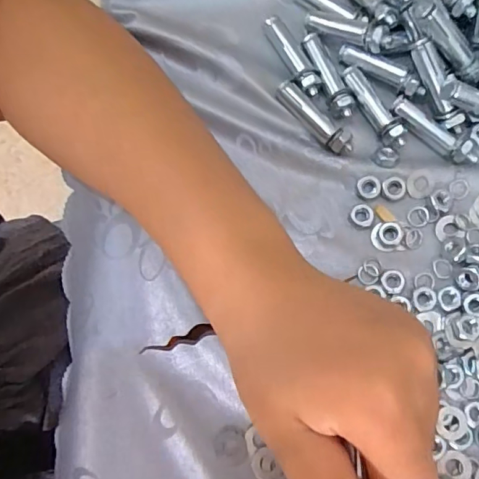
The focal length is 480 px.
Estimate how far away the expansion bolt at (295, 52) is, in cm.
28.1
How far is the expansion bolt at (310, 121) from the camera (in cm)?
27.3
